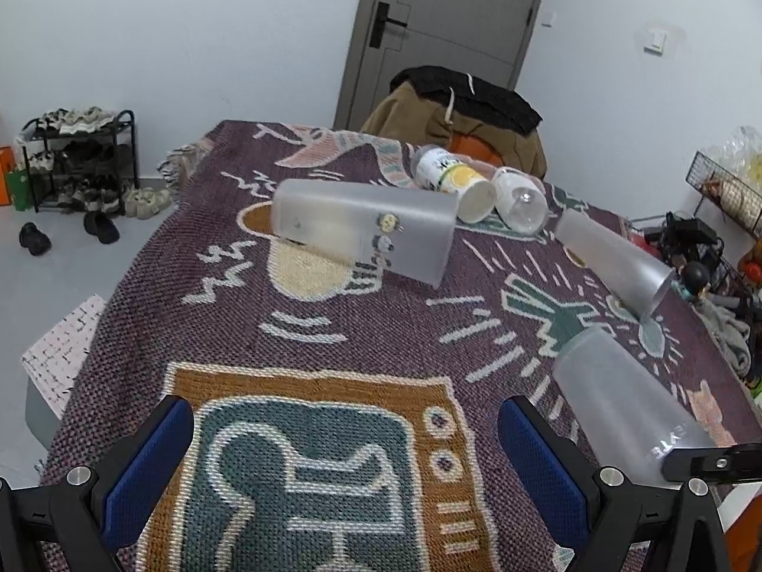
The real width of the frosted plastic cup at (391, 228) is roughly 65 millimetres.
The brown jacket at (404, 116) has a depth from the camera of 994 millimetres.
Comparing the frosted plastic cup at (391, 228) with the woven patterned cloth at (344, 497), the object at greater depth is the frosted plastic cup.
